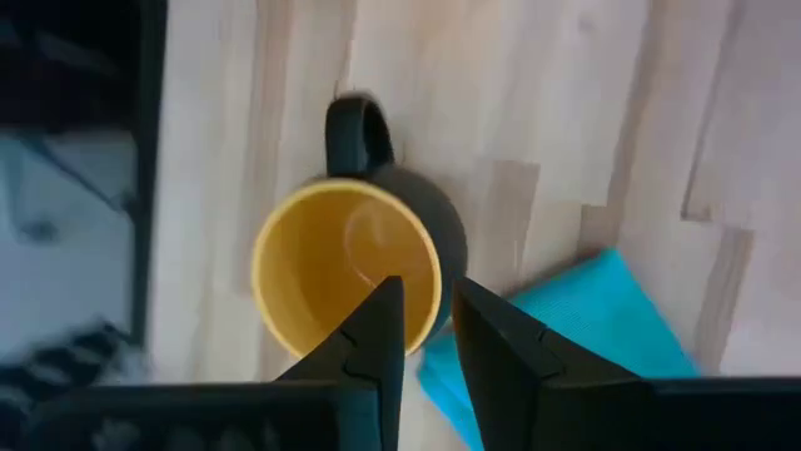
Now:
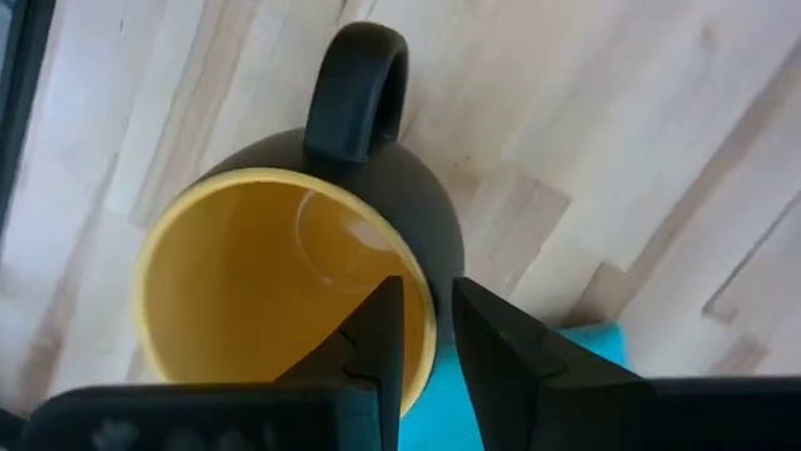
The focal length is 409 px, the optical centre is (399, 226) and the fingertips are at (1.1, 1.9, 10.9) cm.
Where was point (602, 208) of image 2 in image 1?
[565, 165]
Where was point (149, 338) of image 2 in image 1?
[271, 322]
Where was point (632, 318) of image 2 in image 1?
[627, 241]
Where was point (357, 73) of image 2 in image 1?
[346, 128]
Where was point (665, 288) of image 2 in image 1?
[642, 209]
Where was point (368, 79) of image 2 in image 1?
[353, 129]
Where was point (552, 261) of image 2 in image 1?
[544, 216]
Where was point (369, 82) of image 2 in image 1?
[354, 130]
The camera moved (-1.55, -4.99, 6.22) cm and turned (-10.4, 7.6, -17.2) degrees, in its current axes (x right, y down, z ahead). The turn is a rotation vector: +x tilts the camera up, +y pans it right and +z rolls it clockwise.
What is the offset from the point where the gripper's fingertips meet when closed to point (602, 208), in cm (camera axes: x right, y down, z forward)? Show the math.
Match in image 1: (565, 165)
Lens distortion: small
With the camera's turn undone = (565, 165) rotated by (10.4, -7.6, 17.2) degrees = (531, 136)
Shift in y = 136 - 208 = -72 px
Pixels from centre = 136 - 226 = -90 px
Depth = (focal length * move down - pixels from centre * move ahead) / shift = (409 * (-4.99) - (-90) * 6.22) / (-72) = (-2040.91 - (-559.8)) / (-72) = -1481.11 / (-72) = 20.6 cm
Right of the camera = (x - centre x) * depth / focal length = (602 - 399) * 20.6 / 409 = 10.2 cm
Down from the camera = (y - centre y) * depth / focal length = (208 - 226) * 20.6 / 409 = -0.9 cm
Offset = (right, down, depth) - fingertips = (10.2, -0.9, 20.6) - (1.1, 1.9, 10.9) = (9.1, -2.8, 9.7) cm
If I closed now, would that point be between the fingertips? no
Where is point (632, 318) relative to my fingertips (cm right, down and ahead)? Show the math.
Match in image 1: (627, 241)
Lens distortion: small
With the camera's turn undone = (627, 241) rotated by (10.4, -7.6, 17.2) degrees = (558, 224)
Shift in y = 224 - 318 = -94 px
Pixels from centre = 224 - 226 = -2 px
Depth = (focal length * move down - pixels from centre * move ahead) / shift = (409 * (-4.99) - (-2) * 6.22) / (-94) = (-2040.91 - (-12.44)) / (-94) = -2028.47 / (-94) = 21.6 cm
Right of the camera ≈ 12.5 cm
Down from the camera ≈ 4.9 cm
Offset = (right, down, depth) - fingertips = (12.5, 4.9, 21.6) - (1.1, 1.9, 10.9) = (11.4, 3.0, 10.7) cm
If I closed now, would that point be between the fingertips? no
